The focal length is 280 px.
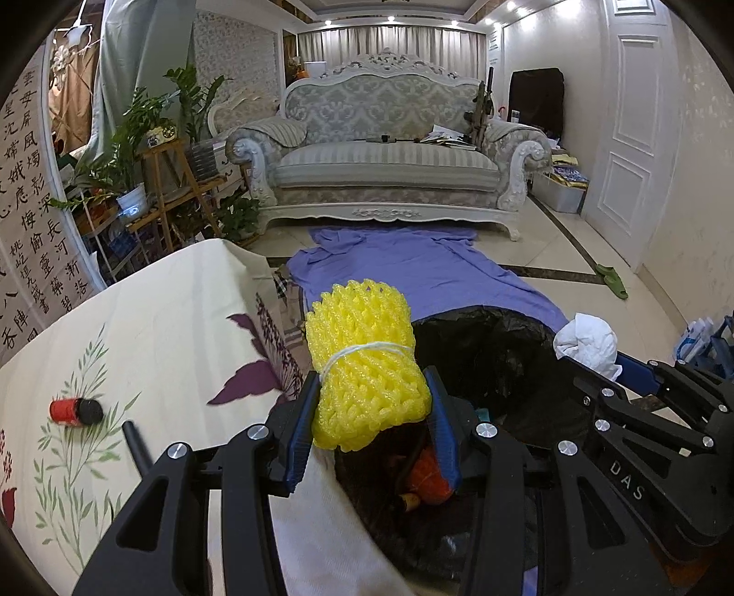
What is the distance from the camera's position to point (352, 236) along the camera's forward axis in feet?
5.071

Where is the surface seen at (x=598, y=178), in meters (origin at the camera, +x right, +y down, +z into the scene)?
(1.973, -1.059, 1.644)

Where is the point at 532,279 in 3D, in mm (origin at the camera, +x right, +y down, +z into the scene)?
(834, -100, 1250)

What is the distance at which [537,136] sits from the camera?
1.175 meters

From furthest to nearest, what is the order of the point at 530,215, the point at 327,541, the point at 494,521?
the point at 530,215
the point at 327,541
the point at 494,521

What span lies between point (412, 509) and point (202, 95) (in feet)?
5.579

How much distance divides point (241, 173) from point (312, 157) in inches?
57.27

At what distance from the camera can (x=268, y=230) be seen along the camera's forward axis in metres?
1.689

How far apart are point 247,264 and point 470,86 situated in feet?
6.941

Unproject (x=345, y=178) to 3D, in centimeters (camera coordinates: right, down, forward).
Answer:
(-11.6, -63.6, 141.1)

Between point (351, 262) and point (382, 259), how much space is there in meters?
0.149

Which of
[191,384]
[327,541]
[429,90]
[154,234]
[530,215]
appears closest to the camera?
[327,541]

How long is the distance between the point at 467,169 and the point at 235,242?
1317mm

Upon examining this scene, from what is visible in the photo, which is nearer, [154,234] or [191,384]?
[191,384]

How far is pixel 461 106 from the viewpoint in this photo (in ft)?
5.213

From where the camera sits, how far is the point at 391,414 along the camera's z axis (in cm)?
8.6

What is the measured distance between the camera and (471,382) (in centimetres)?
33.5

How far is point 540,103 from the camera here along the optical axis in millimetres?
2151

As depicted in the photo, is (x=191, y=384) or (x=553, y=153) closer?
(x=191, y=384)

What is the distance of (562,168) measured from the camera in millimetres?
1887

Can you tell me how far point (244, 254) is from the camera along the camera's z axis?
380 millimetres

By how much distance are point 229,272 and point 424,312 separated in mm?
900

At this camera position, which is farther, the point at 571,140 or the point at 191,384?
the point at 571,140
